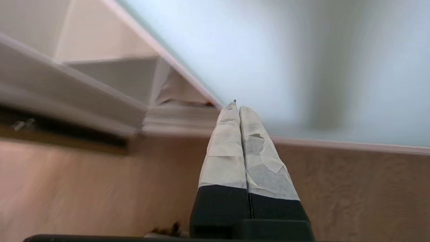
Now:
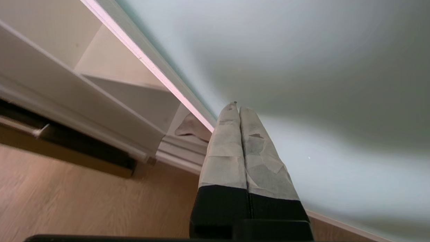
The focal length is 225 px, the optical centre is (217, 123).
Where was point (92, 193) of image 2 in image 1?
[94, 177]
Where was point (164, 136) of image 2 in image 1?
[147, 110]
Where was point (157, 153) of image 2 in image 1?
[144, 126]
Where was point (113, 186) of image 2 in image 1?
[112, 167]
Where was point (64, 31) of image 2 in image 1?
[37, 26]
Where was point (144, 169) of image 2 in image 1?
[136, 145]
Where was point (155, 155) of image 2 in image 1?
[142, 130]
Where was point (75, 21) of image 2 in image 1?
[45, 15]
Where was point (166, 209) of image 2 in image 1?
[165, 172]
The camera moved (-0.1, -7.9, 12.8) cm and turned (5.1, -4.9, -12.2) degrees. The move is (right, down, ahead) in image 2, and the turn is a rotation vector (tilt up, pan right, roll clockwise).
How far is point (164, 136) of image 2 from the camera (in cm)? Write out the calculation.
Same point in image 1: (147, 110)
Lens distortion: small
Corrected for the turn = (147, 110) rotated by (-5.1, 4.9, 12.2) degrees = (170, 118)
Parallax in y = 118 - 136 = -18 px
Pixels from centre = 118 - 123 = -5 px
Depth = (focal length * move down - pixels from centre * move ahead) / parallax = (225 * (-7.9) - (-5) * 12.8) / (-18) = (-1777.5 - (-64)) / (-18) = -1713.5 / (-18) = 95.2 cm
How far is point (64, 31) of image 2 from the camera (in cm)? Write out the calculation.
Same point in image 1: (37, 26)
Lens distortion: small
Corrected for the turn = (37, 26) rotated by (-5.1, 4.9, 12.2) degrees = (92, 23)
Parallax in x = 92 - 64 = 28 px
Pixels from centre = 92 - 217 = -125 px
Depth = (focal length * move right - pixels from centre * move ahead) / parallax = (225 * (-0.1) - (-125) * 12.8) / 28 = (-22.5 - (-1600)) / 28 = 1577.5 / 28 = 56.3 cm
